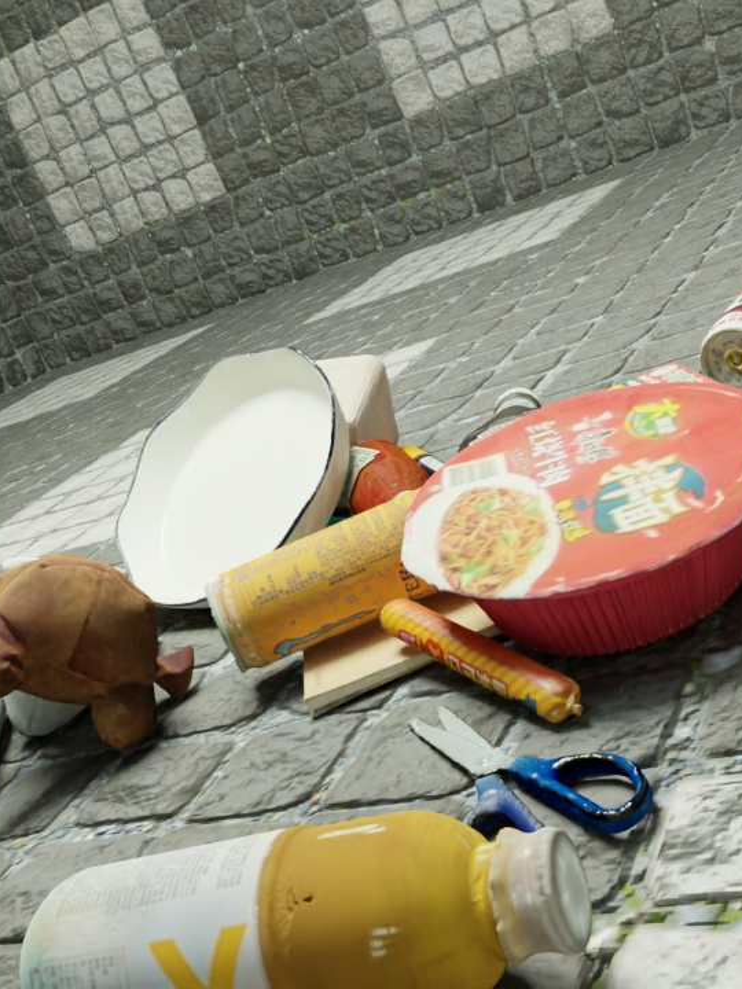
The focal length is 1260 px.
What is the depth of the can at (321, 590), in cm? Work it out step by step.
Edges: (207, 589), (417, 495)
True size ≈ 12.9 cm
Size in the image = √((417 - 207)² + (589 - 495)²) = 230 px
Distance from the camera = focal length · true size / size in the image = 1260 · 12.9 / 230 = 70.7 cm
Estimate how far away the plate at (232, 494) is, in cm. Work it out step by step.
Edges: (117, 545), (336, 400)
True size ≈ 18.9 cm
Size in the image = √((336 - 117)² + (545 - 400)²) = 263 px
Distance from the camera = focal length · true size / size in the image = 1260 · 18.9 / 263 = 90.5 cm
